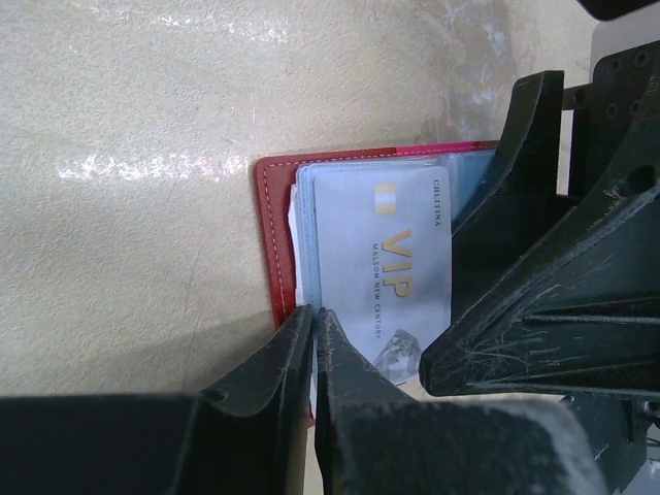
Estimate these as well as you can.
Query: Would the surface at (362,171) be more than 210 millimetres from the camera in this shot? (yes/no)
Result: no
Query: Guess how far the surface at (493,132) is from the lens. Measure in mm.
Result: 219 millimetres
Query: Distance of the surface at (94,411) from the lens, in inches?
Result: 1.3 inches
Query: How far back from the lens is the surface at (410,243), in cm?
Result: 15.7 centimetres
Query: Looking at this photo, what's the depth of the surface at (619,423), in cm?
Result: 34.5 centimetres
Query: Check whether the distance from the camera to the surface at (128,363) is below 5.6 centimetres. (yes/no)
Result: no
